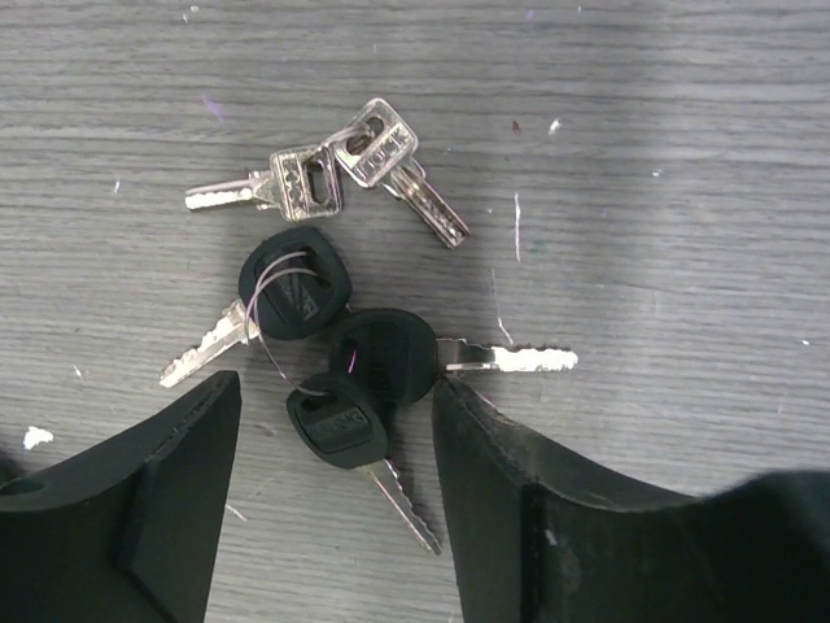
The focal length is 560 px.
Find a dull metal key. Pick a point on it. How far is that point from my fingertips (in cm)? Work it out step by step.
Where the fingertips would meet: pixel (331, 386), depth ≈ 14.9 cm
Dull metal key: pixel (295, 188), depth ≈ 14.4 cm
Forward = object depth - fingertip depth = 14.4 - 14.9 = -0.5 cm
Right of the fingertips ≈ -0.9 cm
Down from the fingertips ≈ -5.1 cm
Total distance = √(forward² + right² + down²) = √((-0.5)² + (-0.9)² + (-5.1)²) = 5.2 cm
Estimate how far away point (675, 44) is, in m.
0.126
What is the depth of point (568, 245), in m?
0.138
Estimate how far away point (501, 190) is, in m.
0.138
